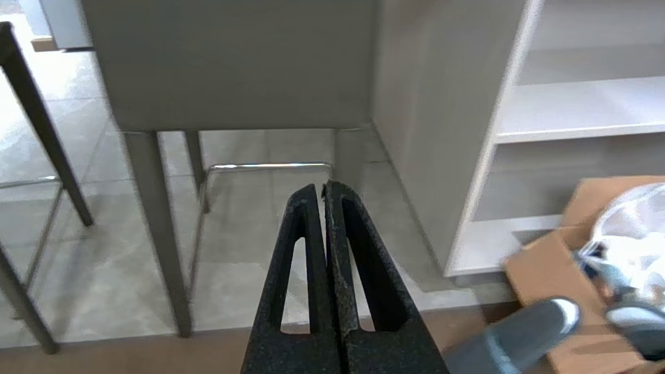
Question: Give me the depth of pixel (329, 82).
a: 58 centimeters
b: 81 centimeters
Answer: a

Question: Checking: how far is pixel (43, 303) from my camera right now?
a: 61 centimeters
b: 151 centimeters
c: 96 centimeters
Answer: c

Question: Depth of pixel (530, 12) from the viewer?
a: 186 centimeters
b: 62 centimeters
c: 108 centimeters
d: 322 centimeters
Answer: b

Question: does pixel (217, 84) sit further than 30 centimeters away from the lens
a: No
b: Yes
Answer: b

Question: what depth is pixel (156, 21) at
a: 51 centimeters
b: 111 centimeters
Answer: a

